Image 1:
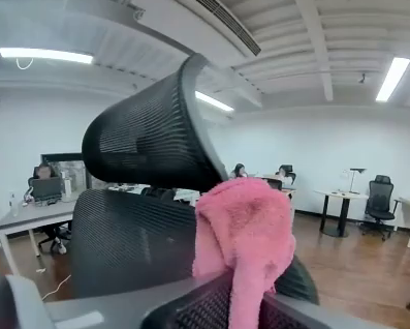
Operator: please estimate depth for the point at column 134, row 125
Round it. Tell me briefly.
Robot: Depth: 0.2 m.
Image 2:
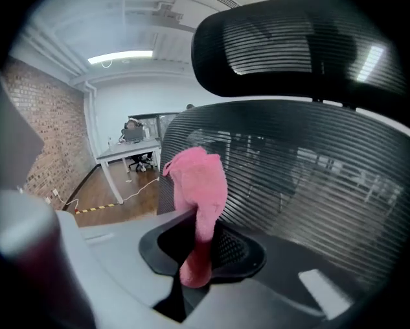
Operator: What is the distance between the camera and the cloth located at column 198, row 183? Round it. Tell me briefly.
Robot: Approximately 0.1 m.
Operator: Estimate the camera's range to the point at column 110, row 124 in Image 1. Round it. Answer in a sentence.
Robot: The camera is 0.3 m from the point at column 110, row 124 in Image 1.
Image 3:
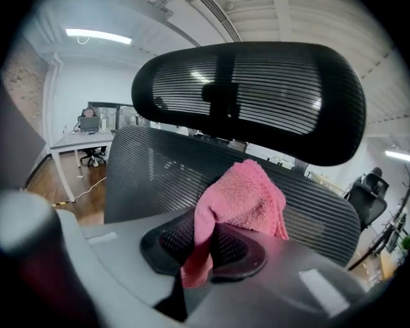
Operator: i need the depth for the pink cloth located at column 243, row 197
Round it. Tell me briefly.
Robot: Maybe 0.1 m.
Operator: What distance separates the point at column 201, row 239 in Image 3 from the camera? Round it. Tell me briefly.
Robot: Depth: 0.1 m.
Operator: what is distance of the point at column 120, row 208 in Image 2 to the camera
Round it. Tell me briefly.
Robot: Roughly 1.1 m from the viewpoint.
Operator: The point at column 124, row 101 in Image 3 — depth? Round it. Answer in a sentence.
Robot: It's about 2.1 m away.
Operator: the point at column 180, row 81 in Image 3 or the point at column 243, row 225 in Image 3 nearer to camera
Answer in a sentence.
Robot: The point at column 243, row 225 in Image 3 is closest.
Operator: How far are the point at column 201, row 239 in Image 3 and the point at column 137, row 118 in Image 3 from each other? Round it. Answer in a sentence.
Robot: My estimate is 3.2 m.
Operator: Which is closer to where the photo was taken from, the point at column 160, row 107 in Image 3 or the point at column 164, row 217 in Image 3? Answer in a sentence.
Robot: The point at column 164, row 217 in Image 3 is nearer the lens.
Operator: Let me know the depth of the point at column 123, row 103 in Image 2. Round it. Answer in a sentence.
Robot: I'd say 2.1 m.
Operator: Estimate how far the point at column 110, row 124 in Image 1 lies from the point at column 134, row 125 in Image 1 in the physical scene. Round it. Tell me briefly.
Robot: Around 0.1 m, point to point.
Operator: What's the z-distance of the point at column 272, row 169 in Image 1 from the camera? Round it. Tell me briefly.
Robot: Close to 3.5 m.
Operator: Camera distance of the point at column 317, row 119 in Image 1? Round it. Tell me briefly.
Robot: Around 2.8 m.
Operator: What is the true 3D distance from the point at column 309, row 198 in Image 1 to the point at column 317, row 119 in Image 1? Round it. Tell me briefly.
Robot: Around 1.8 m.
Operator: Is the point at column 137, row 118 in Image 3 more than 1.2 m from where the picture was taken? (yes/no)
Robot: Yes.
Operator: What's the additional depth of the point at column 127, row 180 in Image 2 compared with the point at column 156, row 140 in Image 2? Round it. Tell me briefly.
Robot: 0.3 m.
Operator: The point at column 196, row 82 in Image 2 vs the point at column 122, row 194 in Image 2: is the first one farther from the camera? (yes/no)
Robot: Yes.
